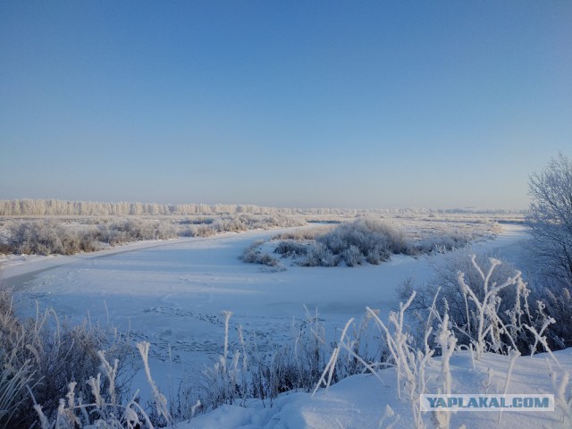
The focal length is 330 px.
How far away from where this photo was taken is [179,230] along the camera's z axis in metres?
26.9

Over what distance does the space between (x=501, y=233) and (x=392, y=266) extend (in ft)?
64.1

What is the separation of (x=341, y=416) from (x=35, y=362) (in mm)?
2697

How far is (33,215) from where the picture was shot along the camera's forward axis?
45.6 metres

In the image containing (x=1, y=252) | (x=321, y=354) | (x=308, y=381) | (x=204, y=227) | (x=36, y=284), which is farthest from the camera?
(x=204, y=227)

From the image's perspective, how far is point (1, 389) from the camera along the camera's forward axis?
2.35m

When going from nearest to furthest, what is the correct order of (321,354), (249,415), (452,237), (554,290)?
1. (249,415)
2. (321,354)
3. (554,290)
4. (452,237)

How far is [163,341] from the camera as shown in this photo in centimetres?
518

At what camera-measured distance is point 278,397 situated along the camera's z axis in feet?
8.96

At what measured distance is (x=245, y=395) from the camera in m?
2.66

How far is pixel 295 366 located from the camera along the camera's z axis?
325 cm

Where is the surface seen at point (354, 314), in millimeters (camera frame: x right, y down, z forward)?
(1386, 2020, 6711)

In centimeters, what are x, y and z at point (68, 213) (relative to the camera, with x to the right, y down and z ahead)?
(-4135, -25, 6291)

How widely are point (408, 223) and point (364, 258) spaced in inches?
1083

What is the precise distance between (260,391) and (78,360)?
6.03 feet

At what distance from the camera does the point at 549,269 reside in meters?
6.54

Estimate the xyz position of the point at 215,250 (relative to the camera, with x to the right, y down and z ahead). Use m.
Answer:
(-3.42, 1.77, 16.16)

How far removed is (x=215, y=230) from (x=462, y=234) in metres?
18.7

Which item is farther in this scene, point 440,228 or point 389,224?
point 440,228

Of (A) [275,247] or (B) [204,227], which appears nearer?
(A) [275,247]

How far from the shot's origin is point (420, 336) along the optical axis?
4020mm

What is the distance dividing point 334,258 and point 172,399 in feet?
32.9
